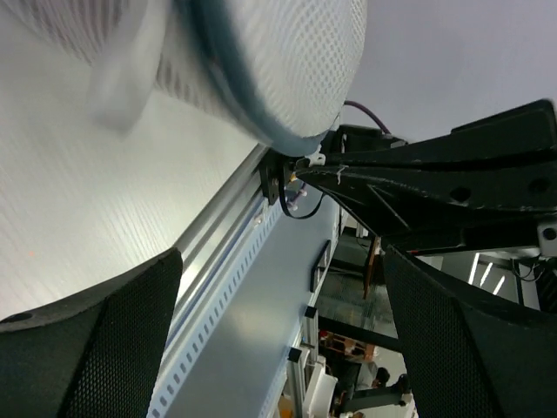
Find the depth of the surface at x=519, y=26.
544 millimeters.

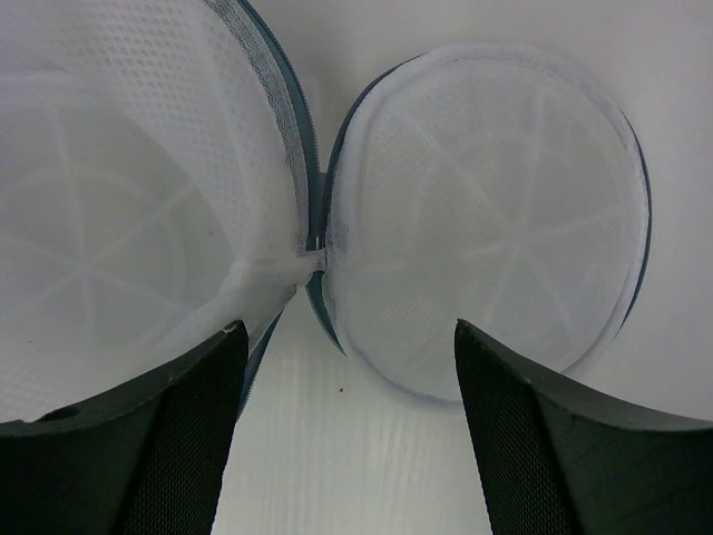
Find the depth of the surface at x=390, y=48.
199 millimeters.

